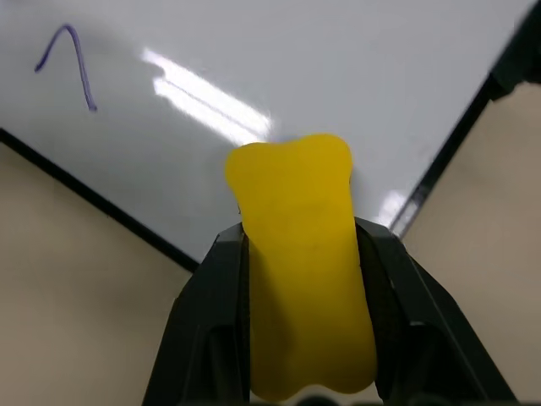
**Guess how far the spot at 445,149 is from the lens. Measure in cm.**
11.3 centimetres

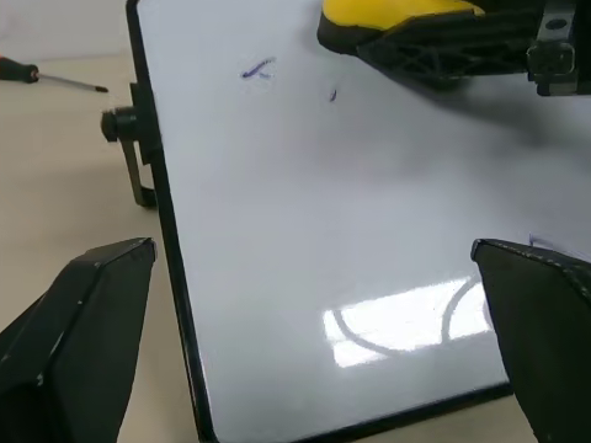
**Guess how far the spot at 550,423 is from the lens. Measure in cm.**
7.8 centimetres

